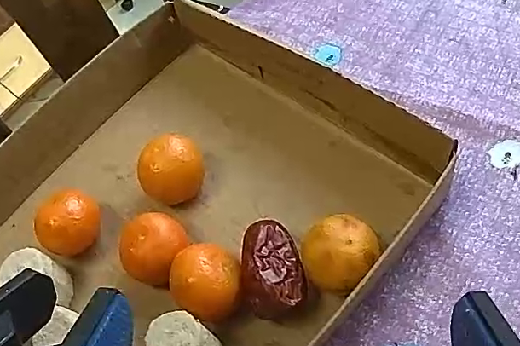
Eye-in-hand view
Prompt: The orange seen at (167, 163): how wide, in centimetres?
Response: Approximately 3.4 centimetres.

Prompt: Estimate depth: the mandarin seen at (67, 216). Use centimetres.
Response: Somewhere near 24.4 centimetres.

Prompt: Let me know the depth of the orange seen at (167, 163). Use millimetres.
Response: 251 millimetres from the camera.

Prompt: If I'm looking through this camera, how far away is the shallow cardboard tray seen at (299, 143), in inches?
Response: 10.9 inches or so.

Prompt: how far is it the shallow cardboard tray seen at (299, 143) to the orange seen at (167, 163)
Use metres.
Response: Roughly 0.071 metres.

